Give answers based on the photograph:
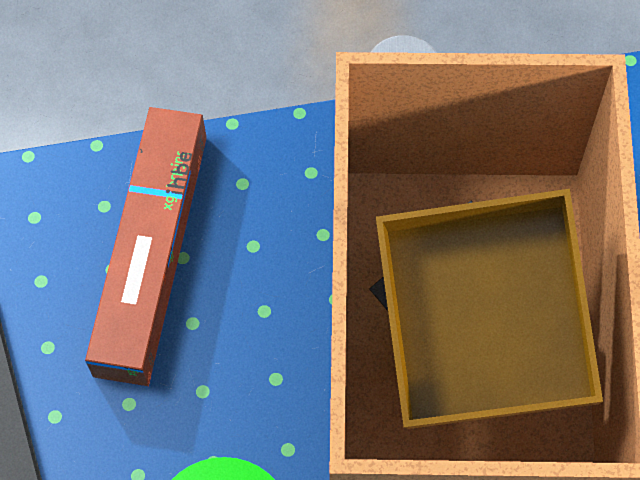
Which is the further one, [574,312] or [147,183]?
[147,183]

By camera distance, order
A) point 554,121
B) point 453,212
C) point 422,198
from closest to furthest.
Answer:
point 453,212 → point 554,121 → point 422,198

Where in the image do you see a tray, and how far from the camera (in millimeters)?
(488, 310), 962 millimeters

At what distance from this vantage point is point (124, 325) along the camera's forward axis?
1.063 meters

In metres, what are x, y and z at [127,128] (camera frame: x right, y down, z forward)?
(-0.274, -0.158, 2.054)

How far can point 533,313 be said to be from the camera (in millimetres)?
958

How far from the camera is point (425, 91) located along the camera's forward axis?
1035 mm

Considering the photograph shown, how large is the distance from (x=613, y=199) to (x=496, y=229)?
0.087m

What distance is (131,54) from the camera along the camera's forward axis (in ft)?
6.905

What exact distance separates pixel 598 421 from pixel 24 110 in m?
1.244

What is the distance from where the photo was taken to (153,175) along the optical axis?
3.656ft

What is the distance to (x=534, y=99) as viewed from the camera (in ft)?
3.419

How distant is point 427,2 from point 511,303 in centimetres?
123.8

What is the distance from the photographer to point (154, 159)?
1.120 metres

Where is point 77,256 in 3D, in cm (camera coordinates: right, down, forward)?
(-19.0, 1.3, 113.0)

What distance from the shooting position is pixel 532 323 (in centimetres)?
95.7

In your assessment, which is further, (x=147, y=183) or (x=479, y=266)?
(x=147, y=183)

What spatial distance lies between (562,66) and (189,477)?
0.397 m
